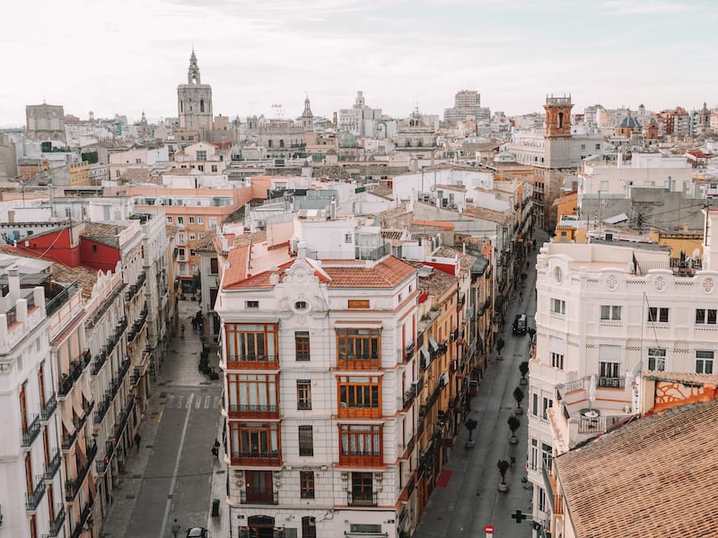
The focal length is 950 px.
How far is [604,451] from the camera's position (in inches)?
1103

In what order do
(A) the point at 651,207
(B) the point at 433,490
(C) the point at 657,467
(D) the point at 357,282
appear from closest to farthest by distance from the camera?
(C) the point at 657,467 < (D) the point at 357,282 < (B) the point at 433,490 < (A) the point at 651,207

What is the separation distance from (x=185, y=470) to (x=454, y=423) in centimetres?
1714

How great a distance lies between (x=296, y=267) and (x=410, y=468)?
1239 cm

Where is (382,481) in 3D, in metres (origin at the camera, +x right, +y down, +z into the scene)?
(1.09, 9.75, 43.58)

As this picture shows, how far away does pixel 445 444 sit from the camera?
187ft

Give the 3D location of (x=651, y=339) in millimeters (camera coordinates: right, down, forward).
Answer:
(12490, 3013, 40420)

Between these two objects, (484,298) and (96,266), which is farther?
(484,298)

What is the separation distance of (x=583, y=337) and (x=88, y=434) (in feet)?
80.9

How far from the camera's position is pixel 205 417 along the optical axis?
210ft

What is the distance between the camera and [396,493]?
4382cm

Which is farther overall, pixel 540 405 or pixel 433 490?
pixel 433 490

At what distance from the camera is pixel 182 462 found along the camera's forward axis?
56.7 meters

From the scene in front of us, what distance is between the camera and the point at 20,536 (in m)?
35.4

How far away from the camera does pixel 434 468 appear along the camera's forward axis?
53.8m

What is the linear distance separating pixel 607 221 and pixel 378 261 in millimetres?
25940

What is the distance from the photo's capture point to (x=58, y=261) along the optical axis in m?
56.4

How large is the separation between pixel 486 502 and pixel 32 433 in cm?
2488

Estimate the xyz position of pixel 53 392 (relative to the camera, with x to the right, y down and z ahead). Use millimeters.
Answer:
(-13074, 5281, 40815)

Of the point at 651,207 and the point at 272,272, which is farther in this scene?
the point at 651,207

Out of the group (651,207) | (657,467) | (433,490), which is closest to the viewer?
(657,467)

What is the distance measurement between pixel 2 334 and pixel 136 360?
30.2 metres

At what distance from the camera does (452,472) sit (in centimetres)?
5555
